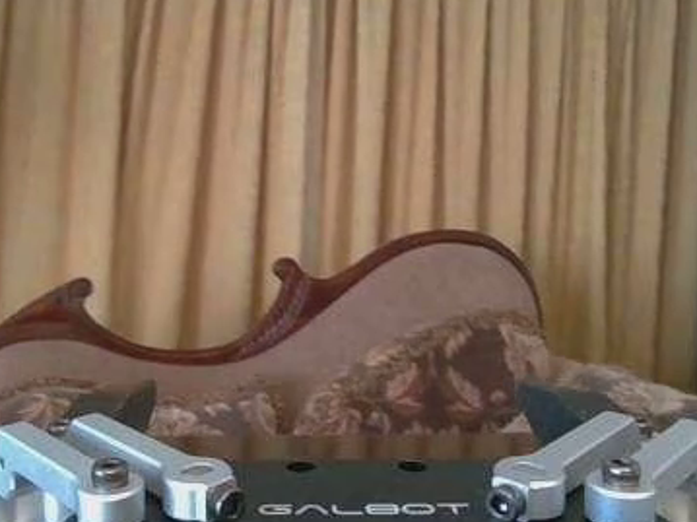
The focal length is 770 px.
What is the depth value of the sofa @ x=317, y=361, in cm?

212.4 centimeters

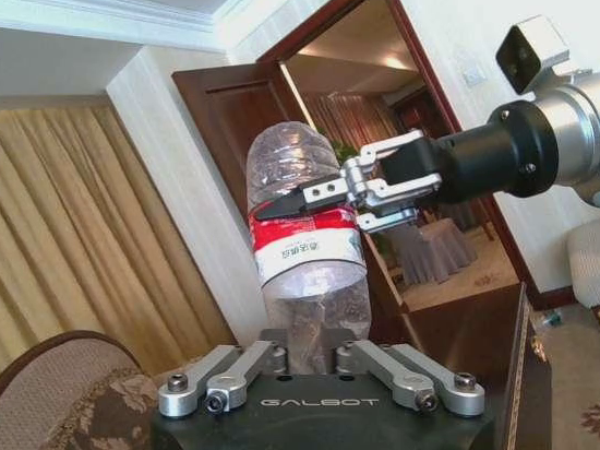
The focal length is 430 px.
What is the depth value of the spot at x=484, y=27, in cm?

213.4 centimeters

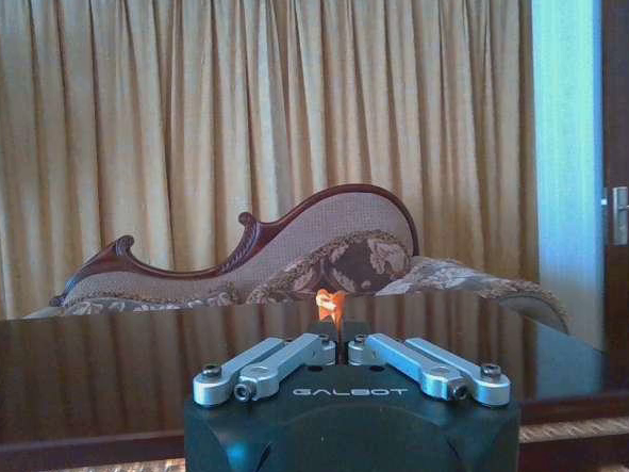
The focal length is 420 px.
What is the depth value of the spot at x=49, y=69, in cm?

232.3 centimeters

